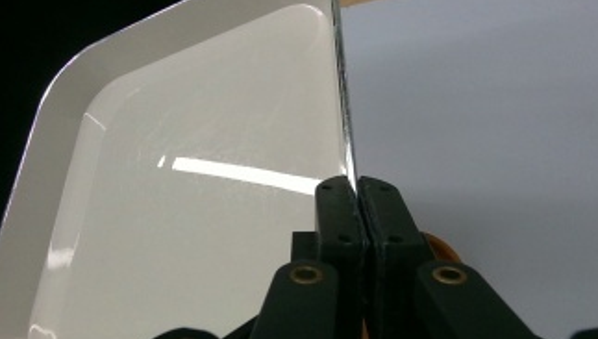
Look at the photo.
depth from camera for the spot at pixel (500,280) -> 17.8 centimeters
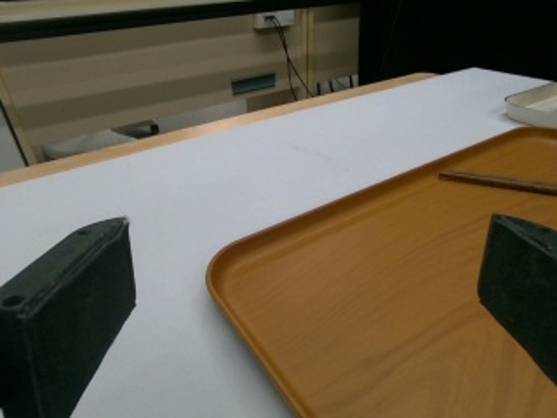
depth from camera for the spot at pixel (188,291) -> 22.1 centimeters
